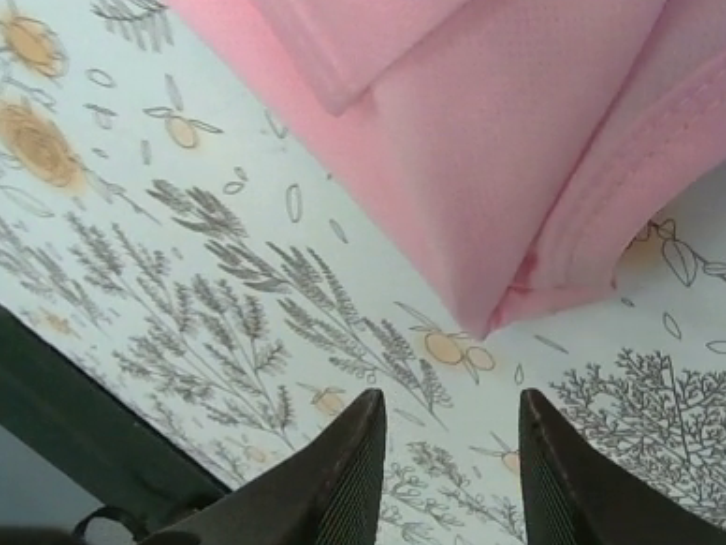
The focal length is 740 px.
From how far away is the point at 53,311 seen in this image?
12.09 inches

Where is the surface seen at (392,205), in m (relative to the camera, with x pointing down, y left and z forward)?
(-0.013, -0.006, 0.150)

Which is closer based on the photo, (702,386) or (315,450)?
(315,450)

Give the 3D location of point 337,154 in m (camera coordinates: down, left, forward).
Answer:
(-0.025, 0.005, 0.161)

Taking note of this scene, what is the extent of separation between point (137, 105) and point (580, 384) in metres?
0.14

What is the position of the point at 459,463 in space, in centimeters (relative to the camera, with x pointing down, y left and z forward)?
(6.1, -3.1, 23.2)

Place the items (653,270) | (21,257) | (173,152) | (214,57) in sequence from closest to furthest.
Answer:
(653,270) < (214,57) < (173,152) < (21,257)

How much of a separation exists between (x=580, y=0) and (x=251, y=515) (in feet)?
0.28

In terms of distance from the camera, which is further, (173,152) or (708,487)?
(173,152)

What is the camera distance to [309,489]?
0.09 metres

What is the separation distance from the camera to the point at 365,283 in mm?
200

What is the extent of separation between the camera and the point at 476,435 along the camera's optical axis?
21.8cm

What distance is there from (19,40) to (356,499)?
16.9cm

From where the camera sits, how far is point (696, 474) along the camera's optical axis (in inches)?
7.12

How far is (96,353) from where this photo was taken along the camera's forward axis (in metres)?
0.31

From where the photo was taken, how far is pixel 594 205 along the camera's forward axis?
0.418ft

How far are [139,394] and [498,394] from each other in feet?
0.58

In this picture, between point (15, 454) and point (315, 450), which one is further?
point (15, 454)

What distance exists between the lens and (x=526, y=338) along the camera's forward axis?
0.18m

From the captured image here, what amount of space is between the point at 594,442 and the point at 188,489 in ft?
0.75

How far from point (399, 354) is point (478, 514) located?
0.07 m

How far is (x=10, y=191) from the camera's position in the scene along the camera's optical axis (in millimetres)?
264

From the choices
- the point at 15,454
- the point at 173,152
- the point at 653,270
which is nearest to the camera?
the point at 653,270
